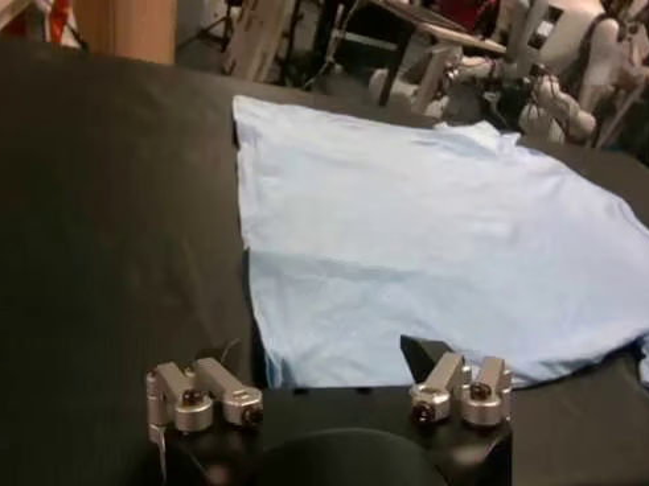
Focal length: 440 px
Please tell me the depth of the surface at <135, 171> as seen from the camera. Reply in plain English. Relative to the camera, the surface at <135, 171> sits at a depth of 37.2 cm.
Which has the lower depth value, the surface at <452, 255> or the surface at <238, 40>? Reply in plain English. When the surface at <452, 255> and the surface at <238, 40> are compared by distance to the camera, the closer is the surface at <452, 255>.
Taking depth into account, what's the distance between the surface at <224, 288> and the surface at <238, 40>? Reply in plain English. The actual distance between the surface at <224, 288> and the surface at <238, 40> is close to 287.7 cm.
For this image, determine the depth of the surface at <224, 288>. Reply in plain English. The range from the camera to the surface at <224, 288> is 29.8 cm.
